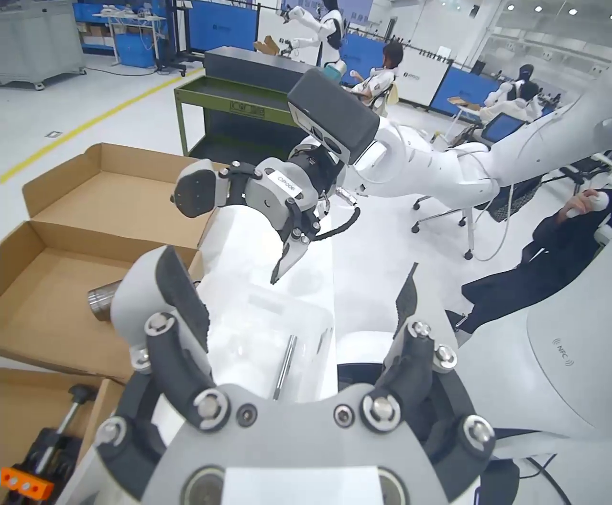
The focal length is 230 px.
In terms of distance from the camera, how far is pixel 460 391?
71mm

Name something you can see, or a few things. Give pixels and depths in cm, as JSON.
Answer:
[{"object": "thin steel rod", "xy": [286, 365], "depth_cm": 36.2}]

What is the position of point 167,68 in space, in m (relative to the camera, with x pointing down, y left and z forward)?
(-3.270, 2.267, 3.804)

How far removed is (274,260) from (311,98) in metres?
0.36

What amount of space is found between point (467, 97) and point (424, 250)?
4.90 metres

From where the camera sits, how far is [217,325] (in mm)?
385

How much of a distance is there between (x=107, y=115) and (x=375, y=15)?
15.699 feet

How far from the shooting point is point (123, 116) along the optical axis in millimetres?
2386

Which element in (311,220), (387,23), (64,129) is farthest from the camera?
(387,23)

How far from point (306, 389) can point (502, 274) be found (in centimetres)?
117.6

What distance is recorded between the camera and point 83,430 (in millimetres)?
260

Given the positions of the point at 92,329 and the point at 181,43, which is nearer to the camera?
the point at 92,329

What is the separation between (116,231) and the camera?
39.4cm

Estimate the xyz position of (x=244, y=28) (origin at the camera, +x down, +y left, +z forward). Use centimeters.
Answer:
(-427.9, 98.7, 408.6)

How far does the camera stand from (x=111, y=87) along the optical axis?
2857 millimetres

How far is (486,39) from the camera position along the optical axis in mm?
3849

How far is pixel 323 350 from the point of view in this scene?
0.31m

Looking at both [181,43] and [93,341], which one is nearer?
[93,341]
